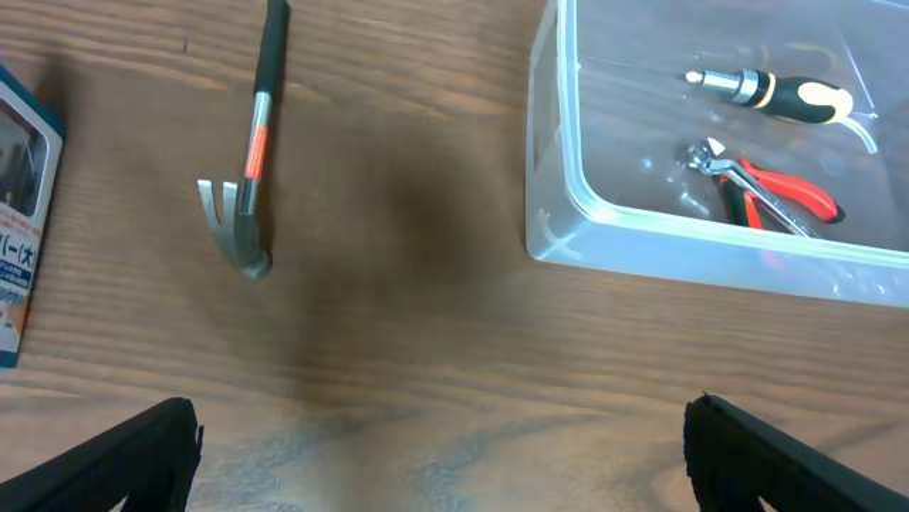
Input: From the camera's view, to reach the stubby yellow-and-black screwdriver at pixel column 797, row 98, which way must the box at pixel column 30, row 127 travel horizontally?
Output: Right
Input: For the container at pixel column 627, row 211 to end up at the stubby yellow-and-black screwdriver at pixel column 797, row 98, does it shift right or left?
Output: Right
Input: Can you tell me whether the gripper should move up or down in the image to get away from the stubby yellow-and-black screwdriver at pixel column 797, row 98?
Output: Down
